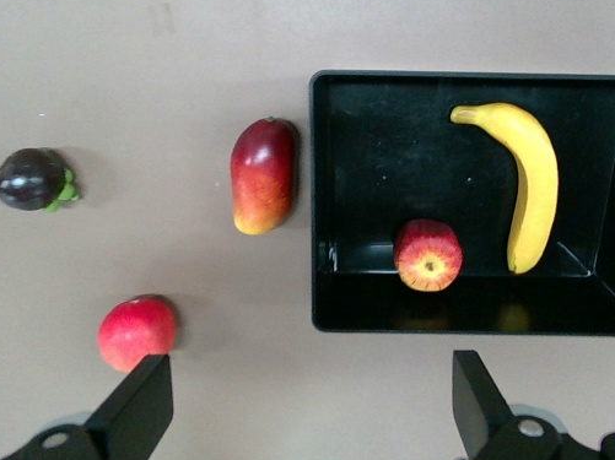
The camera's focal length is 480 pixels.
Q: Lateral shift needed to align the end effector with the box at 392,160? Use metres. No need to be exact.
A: 0.06 metres to the right
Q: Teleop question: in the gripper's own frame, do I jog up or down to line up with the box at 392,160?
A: up
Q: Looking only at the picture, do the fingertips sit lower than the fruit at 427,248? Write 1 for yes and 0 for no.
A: 1
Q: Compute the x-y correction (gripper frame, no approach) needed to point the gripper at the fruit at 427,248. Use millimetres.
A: 90 millimetres to the right, then 27 millimetres down
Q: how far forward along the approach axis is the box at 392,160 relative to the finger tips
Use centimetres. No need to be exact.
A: approximately 34 centimetres
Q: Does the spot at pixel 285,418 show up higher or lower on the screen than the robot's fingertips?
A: lower
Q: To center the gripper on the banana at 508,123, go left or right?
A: right
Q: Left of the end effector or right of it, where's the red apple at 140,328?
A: left
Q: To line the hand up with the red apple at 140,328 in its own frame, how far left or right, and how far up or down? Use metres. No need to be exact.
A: 0.21 metres to the left, then 0.12 metres down
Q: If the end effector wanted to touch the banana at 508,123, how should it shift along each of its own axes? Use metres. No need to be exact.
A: 0.16 metres to the right, then 0.09 metres up, then 0.29 metres forward
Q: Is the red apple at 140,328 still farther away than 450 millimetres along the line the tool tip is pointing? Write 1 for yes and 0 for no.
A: 0
